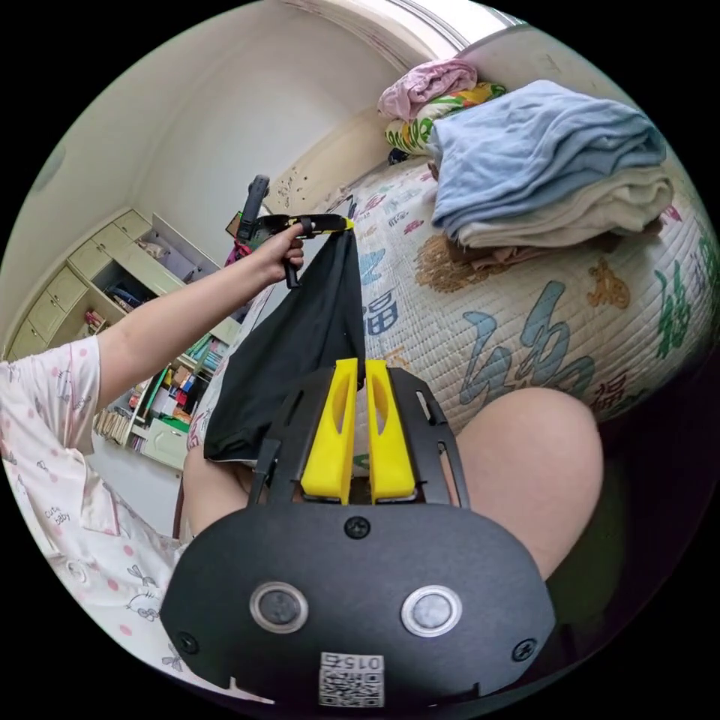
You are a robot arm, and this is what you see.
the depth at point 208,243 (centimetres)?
That's 238.5 centimetres.
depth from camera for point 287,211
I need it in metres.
2.127 metres from the camera.
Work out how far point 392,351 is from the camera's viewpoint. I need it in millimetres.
It's 286 millimetres away.
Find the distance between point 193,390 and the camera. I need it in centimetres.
About 236.9 centimetres from the camera.
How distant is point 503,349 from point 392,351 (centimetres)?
Straight line: 14.4 centimetres.
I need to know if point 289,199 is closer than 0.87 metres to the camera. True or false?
False
